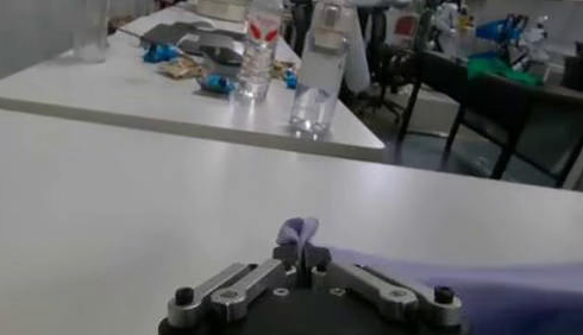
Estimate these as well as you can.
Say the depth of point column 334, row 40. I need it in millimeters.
576 millimeters
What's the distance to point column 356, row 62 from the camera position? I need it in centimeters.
220.2 centimeters
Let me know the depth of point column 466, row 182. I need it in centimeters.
55.7 centimeters
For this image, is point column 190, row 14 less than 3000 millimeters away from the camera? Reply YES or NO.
YES
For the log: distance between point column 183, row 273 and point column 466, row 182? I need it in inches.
16.9 inches
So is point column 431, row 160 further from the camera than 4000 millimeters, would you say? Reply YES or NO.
NO
